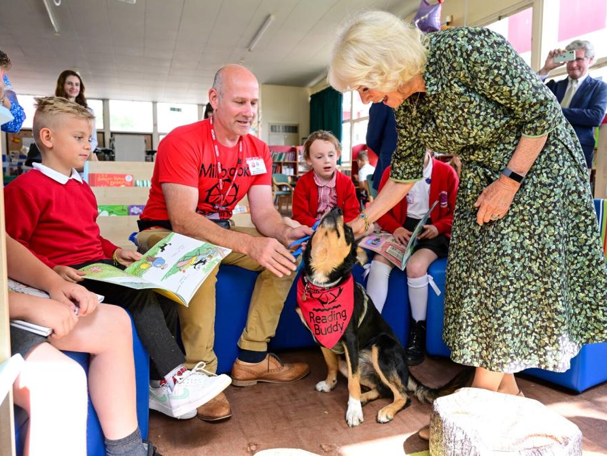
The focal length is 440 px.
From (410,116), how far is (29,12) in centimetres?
823

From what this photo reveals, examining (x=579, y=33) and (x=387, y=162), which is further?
(x=579, y=33)

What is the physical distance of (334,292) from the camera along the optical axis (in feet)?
5.56

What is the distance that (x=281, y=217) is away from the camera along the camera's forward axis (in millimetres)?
2176

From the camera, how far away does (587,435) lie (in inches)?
61.4

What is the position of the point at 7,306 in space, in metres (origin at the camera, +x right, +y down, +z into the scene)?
(-0.52, 0.14, 0.76)

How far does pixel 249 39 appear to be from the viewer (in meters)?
8.85

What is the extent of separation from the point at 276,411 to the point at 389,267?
0.95 meters

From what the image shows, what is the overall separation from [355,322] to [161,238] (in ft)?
2.93

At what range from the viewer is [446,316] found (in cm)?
154

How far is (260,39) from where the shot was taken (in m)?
8.80

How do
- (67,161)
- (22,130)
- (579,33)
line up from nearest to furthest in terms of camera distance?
(67,161), (579,33), (22,130)

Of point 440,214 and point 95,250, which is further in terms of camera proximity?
point 440,214

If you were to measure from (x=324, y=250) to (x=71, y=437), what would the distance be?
40.3 inches

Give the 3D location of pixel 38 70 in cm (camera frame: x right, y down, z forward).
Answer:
(-651, -387, 1064)

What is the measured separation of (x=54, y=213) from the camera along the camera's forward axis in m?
1.40

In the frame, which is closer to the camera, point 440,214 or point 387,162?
point 440,214

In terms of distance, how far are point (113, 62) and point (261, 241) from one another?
10.4 m

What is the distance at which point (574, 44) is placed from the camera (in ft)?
10.8

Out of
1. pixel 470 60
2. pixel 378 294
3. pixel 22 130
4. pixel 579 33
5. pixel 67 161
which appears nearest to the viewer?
pixel 470 60

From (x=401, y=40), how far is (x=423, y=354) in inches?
61.8

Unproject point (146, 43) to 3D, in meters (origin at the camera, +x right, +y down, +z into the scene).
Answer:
(-3.21, -3.76, 8.89)

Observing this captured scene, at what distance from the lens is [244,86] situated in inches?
76.5
